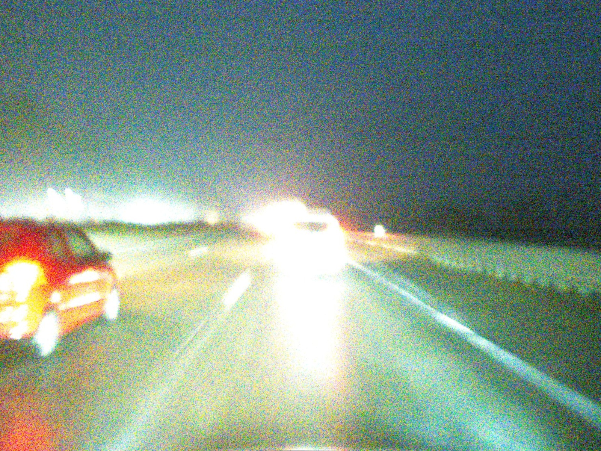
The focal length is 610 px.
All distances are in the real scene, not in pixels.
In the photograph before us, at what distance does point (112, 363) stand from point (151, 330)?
77.1 inches

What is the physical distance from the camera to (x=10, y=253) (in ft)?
19.6

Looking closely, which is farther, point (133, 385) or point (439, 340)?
point (439, 340)

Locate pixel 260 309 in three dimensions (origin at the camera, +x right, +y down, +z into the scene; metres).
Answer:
(-0.72, 1.46, 11.04)

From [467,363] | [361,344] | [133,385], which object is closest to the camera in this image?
[133,385]

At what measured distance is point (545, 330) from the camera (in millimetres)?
9355

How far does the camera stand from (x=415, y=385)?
19.6ft

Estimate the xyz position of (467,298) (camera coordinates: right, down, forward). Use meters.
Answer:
(3.61, 1.50, 13.17)

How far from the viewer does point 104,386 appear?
18.8ft

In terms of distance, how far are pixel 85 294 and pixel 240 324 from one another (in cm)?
260

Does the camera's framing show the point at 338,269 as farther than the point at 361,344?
Yes

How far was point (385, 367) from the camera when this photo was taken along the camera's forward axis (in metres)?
6.73

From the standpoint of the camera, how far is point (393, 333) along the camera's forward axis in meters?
8.80

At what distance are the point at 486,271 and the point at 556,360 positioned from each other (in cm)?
1193

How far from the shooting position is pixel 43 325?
6.38 meters

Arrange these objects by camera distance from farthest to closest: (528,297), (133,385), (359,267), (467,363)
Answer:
(359,267), (528,297), (467,363), (133,385)

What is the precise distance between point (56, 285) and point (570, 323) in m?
7.86

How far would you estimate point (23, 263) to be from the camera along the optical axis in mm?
6167

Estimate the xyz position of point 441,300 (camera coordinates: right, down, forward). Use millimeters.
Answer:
(2981, 1497, 12831)

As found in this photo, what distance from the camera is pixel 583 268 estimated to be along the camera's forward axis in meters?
12.4

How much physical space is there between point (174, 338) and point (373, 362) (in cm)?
286

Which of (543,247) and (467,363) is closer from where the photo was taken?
(467,363)

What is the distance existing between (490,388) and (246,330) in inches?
157
